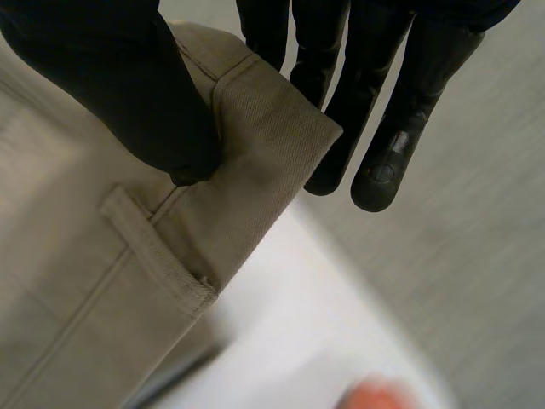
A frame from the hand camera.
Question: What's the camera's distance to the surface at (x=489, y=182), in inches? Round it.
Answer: 20

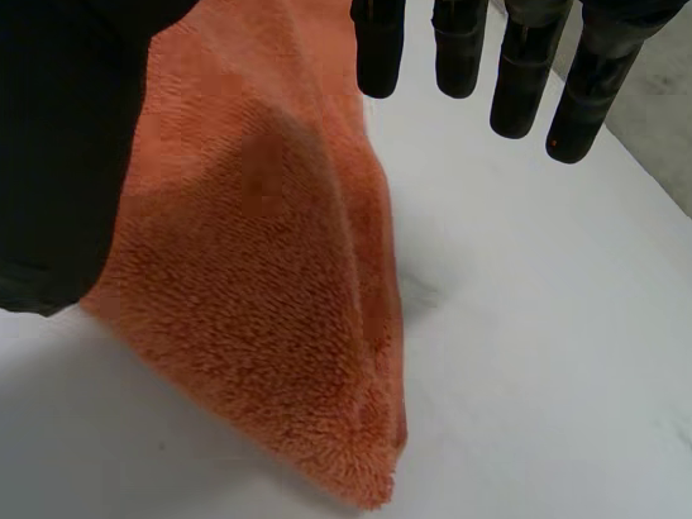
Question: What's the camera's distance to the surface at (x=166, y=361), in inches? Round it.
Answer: 6

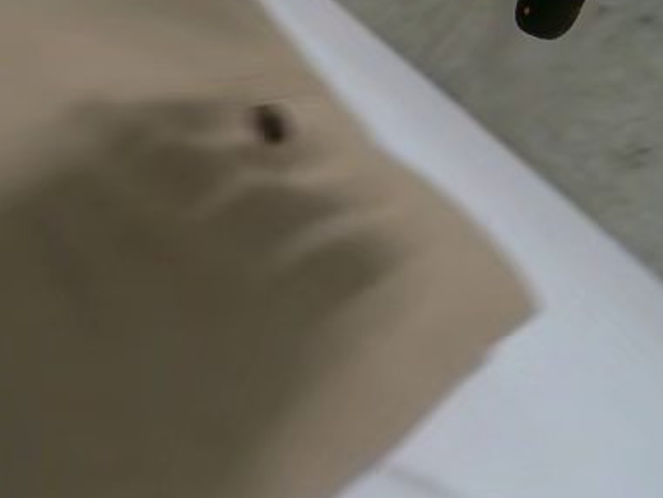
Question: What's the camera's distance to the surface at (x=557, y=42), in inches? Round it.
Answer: 26

